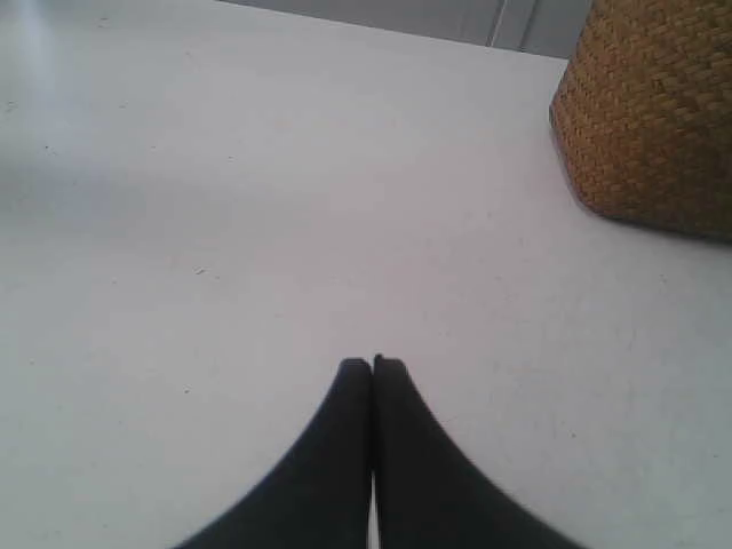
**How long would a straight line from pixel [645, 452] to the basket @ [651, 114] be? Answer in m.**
About 0.226 meters.

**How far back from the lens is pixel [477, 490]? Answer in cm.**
Maybe 7.1 centimeters.

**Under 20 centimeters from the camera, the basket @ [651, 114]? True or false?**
False.

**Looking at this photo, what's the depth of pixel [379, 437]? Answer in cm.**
It's about 9.1 centimeters away.

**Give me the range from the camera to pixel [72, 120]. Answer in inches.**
16.8 inches, roughly.

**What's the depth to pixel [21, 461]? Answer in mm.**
230 millimeters, roughly.

